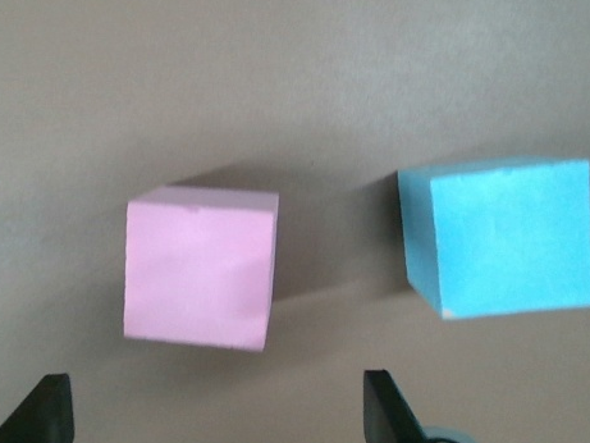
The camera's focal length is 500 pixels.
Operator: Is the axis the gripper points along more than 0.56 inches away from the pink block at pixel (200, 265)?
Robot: yes
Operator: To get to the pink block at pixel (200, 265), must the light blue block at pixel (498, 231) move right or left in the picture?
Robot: left
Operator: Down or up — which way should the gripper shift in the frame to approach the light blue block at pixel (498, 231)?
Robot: up
